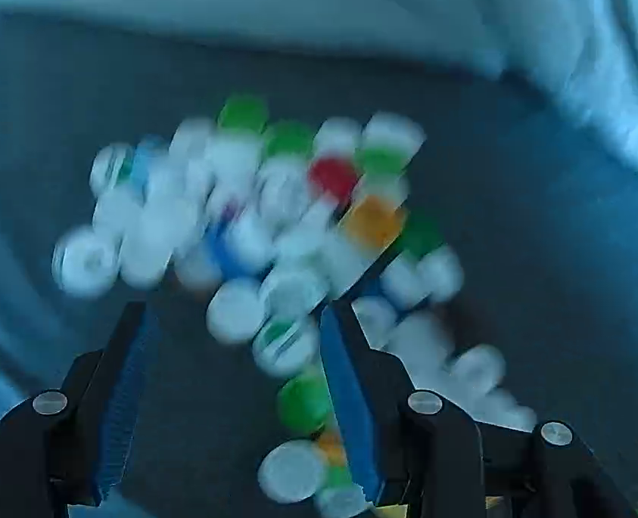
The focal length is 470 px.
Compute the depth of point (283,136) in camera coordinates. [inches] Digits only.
12.1
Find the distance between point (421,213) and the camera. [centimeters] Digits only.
31.2
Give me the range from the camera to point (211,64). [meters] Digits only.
0.339
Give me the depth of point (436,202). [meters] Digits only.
0.319
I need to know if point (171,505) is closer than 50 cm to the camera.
Yes
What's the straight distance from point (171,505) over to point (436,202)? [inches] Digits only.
10.0
